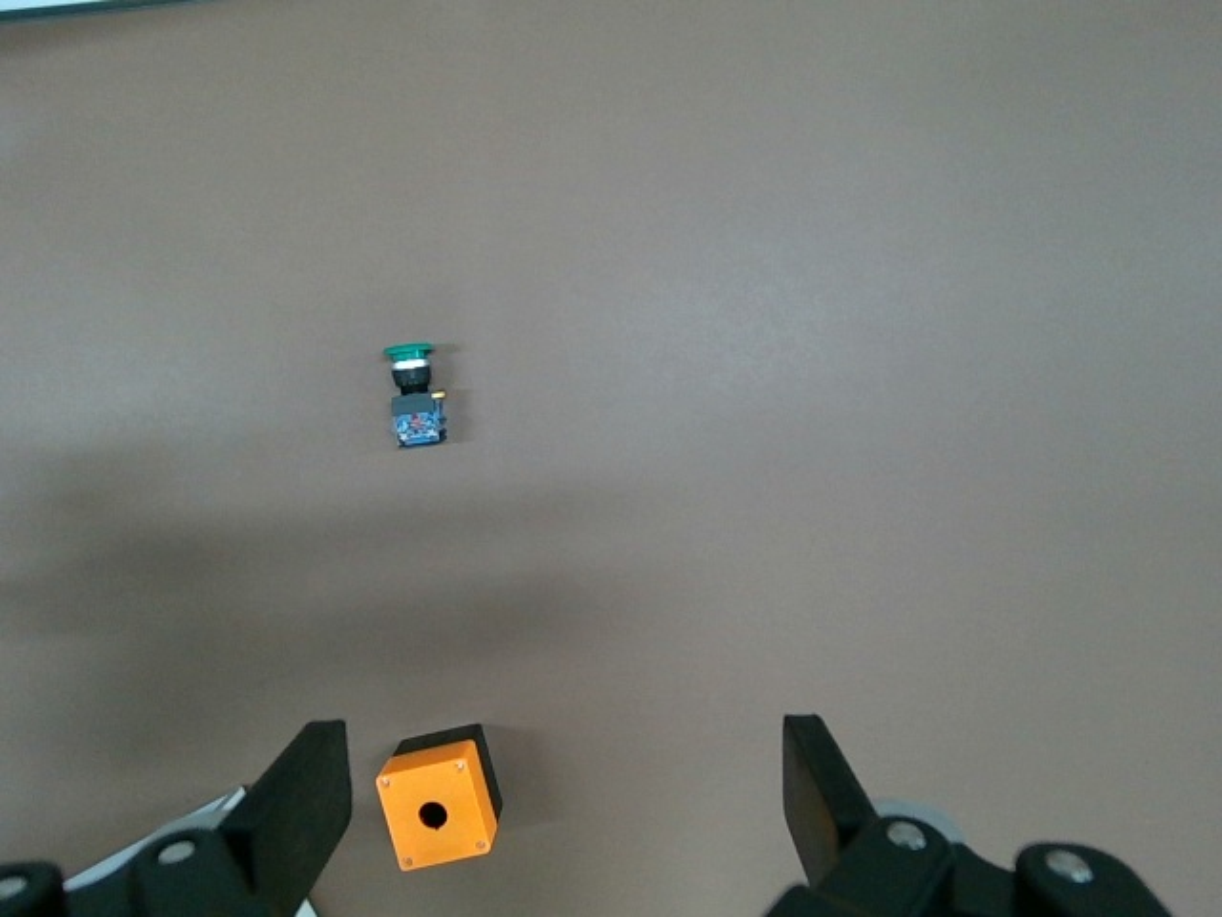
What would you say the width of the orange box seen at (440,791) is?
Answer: Best guess: 87 millimeters.
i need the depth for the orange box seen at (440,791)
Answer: Depth: 561 millimeters.
